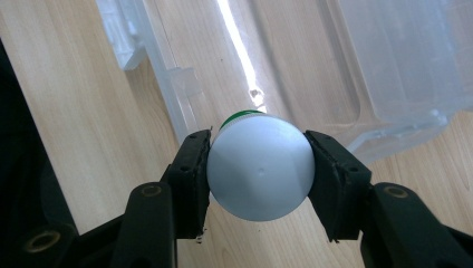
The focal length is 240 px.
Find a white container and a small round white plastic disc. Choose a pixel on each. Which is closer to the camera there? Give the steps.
White container: at (354, 67), depth ~ 26.4 cm
Small round white plastic disc: at (260, 164), depth ~ 8.2 cm
Comparison: 8.2 < 26.4
Closer to the camera: small round white plastic disc
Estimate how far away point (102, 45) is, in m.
0.25
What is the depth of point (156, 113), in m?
0.25
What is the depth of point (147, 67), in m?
0.25
